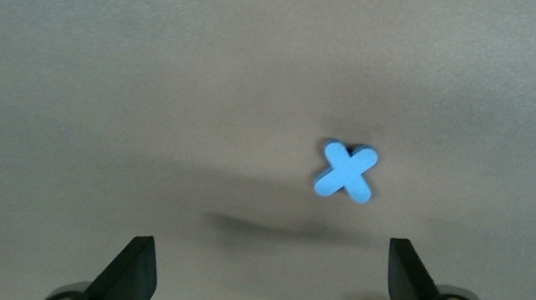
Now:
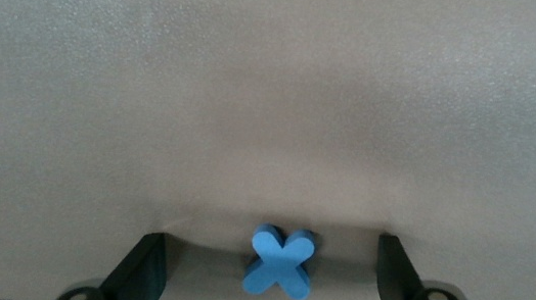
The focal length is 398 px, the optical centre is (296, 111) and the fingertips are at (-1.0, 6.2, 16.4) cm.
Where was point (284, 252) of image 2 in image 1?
[352, 161]
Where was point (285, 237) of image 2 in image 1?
[351, 149]
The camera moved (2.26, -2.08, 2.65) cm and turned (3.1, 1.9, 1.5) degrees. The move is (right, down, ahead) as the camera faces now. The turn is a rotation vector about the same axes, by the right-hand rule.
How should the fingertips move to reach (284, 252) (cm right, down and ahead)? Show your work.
Same point in image 1: (352, 161)
Lens distortion: small
With the camera's turn undone = (352, 161) rotated by (-3.1, -1.9, -1.5) degrees = (341, 181)
Disparity in y = 181 - 252 = -71 px
Pixels from centre = 181 - 111 = 70 px
Depth = (focal length * move down - pixels from centre * move ahead) / disparity = (398 * (-2.08) - 70 * 2.65) / (-71) = (-827.84 - 185.5) / (-71) = -1013.34 / (-71) = 14.3 cm
Right of the camera = (x - centre x) * depth / focal length = (284 - 296) * 14.3 / 398 = -0.4 cm
Down from the camera = (y - centre y) * depth / focal length = (252 - 111) * 14.3 / 398 = 5.1 cm
From the fingertips = (right, down, depth) - fingertips = (-0.4, 5.1, 14.3) - (-1.0, 6.2, 16.4) = (0.6, -1.1, -2.1) cm
Between the fingers? maybe
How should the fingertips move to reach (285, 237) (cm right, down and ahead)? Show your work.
Same point in image 1: (351, 149)
Lens distortion: small
With the camera's turn undone = (351, 149) rotated by (-3.1, -1.9, -1.5) degrees = (339, 169)
Disparity in y = 169 - 237 = -68 px
Pixels from centre = 169 - 111 = 58 px
Depth = (focal length * move down - pixels from centre * move ahead) / disparity = (398 * (-2.08) - 58 * 2.65) / (-68) = (-827.84 - 153.7) / (-68) = -981.54 / (-68) = 14.4 cm
Right of the camera = (x - centre x) * depth / focal length = (285 - 296) * 14.4 / 398 = -0.4 cm
Down from the camera = (y - centre y) * depth / focal length = (237 - 111) * 14.4 / 398 = 4.6 cm
From the fingertips = (right, down, depth) - fingertips = (-0.4, 4.6, 14.4) - (-1.0, 6.2, 16.4) = (0.6, -1.6, -2.0) cm
Between the fingers? maybe
